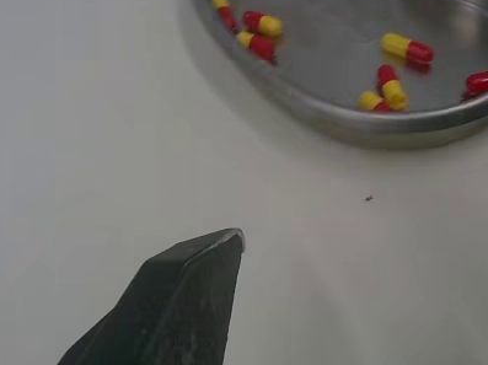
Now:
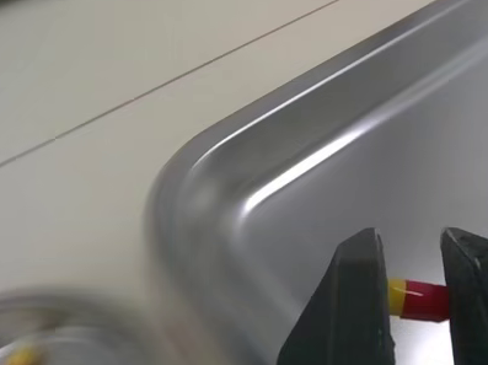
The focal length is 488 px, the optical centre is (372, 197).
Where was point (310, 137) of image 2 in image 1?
out of view
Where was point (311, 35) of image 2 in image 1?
out of view
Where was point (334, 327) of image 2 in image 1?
on the gripper
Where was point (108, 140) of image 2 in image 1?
out of view
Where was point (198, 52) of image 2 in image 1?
out of view
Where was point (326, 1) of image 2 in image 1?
out of view
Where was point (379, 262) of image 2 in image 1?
on the gripper
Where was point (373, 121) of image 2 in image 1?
out of view
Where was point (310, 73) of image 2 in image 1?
out of view
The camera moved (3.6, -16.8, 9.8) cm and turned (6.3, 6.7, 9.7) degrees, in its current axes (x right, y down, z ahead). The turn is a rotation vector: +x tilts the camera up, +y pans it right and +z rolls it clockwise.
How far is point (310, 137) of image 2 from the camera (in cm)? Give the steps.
In image 1: out of view, so can't triangulate
Depth ~ 21.2 cm
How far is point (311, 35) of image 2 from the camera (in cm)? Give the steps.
In image 1: out of view, so can't triangulate
Depth ~ 26.8 cm
